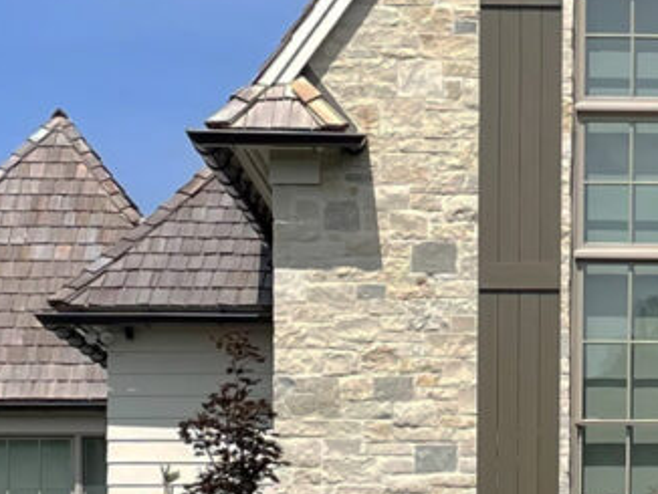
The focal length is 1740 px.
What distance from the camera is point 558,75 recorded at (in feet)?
40.3

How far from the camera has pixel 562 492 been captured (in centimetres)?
1217

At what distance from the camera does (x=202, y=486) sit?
37.1 ft

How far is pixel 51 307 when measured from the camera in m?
14.2

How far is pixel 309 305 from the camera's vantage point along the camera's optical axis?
1229 cm

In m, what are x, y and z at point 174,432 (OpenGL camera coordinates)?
(-1.29, -1.55, -14.66)

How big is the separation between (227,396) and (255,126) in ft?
6.14

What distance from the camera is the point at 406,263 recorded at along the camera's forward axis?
12.3 m

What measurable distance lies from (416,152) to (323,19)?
1.14m

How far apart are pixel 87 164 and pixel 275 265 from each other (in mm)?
6170

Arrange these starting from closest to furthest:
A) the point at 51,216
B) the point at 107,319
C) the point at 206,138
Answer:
the point at 206,138 < the point at 107,319 < the point at 51,216

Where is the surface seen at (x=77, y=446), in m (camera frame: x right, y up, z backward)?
(-2.33, -1.86, -16.37)

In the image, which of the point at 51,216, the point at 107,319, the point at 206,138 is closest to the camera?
the point at 206,138

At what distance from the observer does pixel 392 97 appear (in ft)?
40.4

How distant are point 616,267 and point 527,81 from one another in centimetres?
148

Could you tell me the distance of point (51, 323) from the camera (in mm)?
14184

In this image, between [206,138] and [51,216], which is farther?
[51,216]

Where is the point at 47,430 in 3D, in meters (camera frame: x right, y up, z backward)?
(-2.62, -1.71, -16.39)

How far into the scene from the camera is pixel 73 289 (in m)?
14.4

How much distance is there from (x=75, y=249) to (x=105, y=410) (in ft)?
6.73

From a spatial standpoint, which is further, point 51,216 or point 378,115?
point 51,216

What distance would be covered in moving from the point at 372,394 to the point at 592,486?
1.69 meters

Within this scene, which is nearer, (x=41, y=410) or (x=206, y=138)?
(x=206, y=138)
